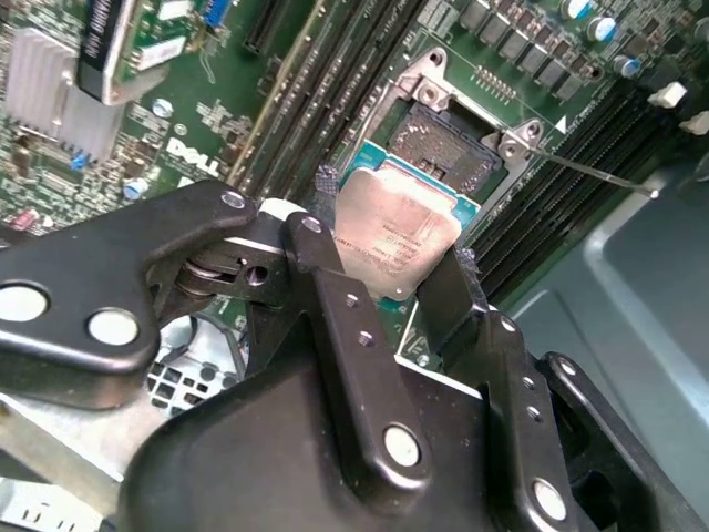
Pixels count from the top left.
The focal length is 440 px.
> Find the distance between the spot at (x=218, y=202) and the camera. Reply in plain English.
Looks like 0.099 m.
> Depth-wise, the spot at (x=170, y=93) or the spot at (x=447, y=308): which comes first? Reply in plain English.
The spot at (x=447, y=308) is the nearer one.
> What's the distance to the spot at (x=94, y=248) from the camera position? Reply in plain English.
That's 0.069 m.
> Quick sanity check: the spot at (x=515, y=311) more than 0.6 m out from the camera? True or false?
false
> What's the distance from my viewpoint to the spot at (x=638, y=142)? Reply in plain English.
The depth is 0.200 m.
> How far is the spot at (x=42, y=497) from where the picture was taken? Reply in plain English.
0.236 m or so.
